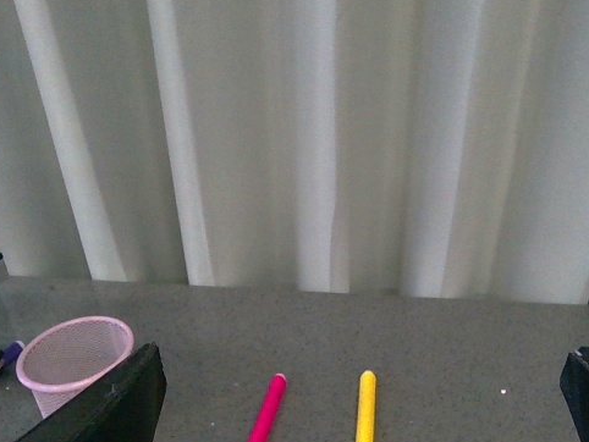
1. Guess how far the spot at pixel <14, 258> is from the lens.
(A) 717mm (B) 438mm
A
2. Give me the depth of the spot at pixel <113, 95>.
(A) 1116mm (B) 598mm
B
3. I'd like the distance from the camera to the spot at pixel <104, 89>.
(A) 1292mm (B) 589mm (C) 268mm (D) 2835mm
B
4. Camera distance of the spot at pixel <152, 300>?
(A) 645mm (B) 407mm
A
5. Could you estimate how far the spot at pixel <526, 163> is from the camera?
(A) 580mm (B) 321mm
A
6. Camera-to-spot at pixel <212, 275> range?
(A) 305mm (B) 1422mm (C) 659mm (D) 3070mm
C
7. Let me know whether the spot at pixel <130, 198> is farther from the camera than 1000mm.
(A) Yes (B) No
B
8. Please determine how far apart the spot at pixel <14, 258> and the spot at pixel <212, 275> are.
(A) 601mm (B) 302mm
B
